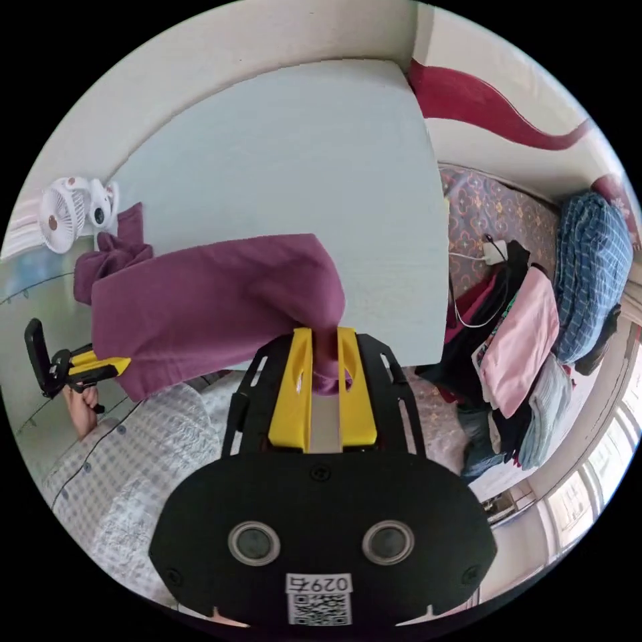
What distance separates the spot at pixel (423, 233) from the camera? around 202 mm
How far does the spot at pixel (462, 371) sit from the spot at pixel (423, 233)? around 402 mm
How much deeper does the spot at pixel (452, 368) sit in the image than the spot at pixel (269, 211)? around 200 mm
distance camera the spot at pixel (405, 311) around 237 mm
How far is the spot at pixel (452, 368) from the spot at pixel (426, 342)? around 274 mm
Tell me how far it is between the spot at pixel (269, 211) and the spot at pixel (488, 315). around 501 mm
Tell me the distance from the viewpoint to the spot at pixel (488, 315). around 340 mm
